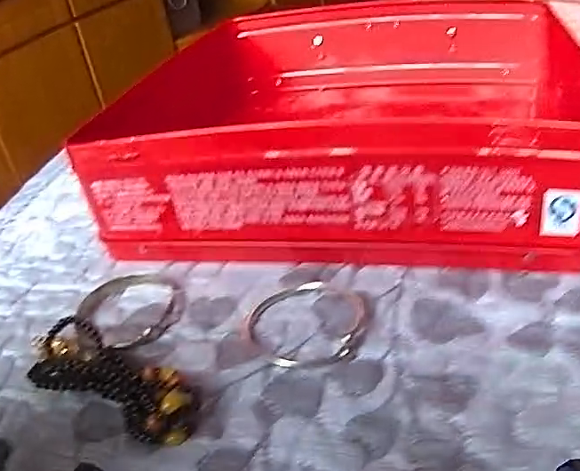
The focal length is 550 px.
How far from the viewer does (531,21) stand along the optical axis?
35.0 centimetres

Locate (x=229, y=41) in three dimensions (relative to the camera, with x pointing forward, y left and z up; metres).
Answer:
(0.419, 0.050, 0.157)

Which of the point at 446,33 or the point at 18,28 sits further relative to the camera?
the point at 18,28

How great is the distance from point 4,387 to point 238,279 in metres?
0.120

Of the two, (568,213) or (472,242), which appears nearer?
(568,213)

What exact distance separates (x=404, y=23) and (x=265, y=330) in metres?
0.277

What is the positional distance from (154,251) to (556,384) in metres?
0.195

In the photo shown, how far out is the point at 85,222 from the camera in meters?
0.329

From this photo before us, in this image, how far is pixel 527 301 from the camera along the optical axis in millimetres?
200

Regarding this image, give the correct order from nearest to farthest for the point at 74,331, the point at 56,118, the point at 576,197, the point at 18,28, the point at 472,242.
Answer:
1. the point at 576,197
2. the point at 472,242
3. the point at 74,331
4. the point at 18,28
5. the point at 56,118

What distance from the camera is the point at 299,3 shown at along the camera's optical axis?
8.154 feet

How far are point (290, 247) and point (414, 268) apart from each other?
0.055 meters

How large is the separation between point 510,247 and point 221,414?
13.1 centimetres

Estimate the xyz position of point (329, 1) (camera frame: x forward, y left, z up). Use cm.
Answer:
(267.6, -18.4, 123.3)

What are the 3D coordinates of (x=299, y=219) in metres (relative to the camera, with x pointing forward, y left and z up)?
(0.232, -0.004, 0.007)

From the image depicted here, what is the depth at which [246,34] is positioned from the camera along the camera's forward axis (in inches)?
16.60

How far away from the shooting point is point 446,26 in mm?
376

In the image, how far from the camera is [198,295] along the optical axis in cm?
24.3

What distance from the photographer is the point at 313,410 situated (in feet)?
0.585

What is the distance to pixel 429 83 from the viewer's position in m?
0.401

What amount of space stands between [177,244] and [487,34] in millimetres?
274

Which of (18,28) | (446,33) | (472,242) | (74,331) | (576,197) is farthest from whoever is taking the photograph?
(18,28)

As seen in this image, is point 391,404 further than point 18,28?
No
